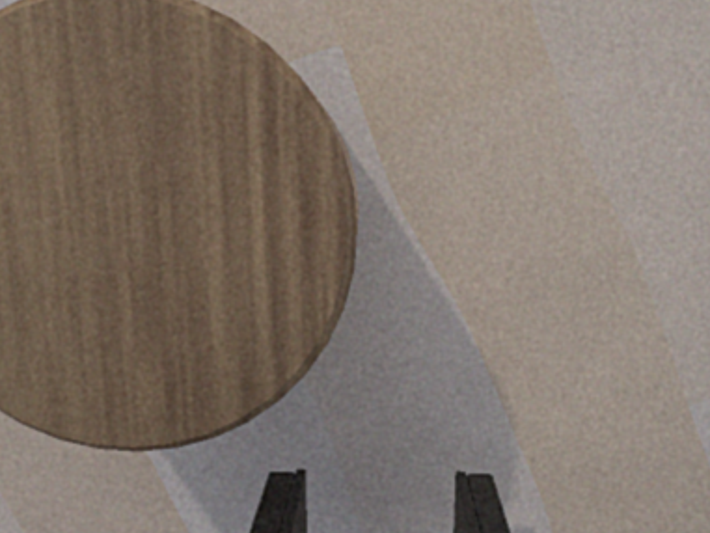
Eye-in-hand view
The distance from the point at (681,172) to the cylinder seen at (122,217) is 3 inches.
The camera depth at the cylinder seen at (122,217) is 3 inches.
Along the camera's viewing axis, the point at (681,172) is 4 inches out.
The camera is separated from the point at (265,25) by 4 inches.
The depth of the point at (364,481) is 4 inches.
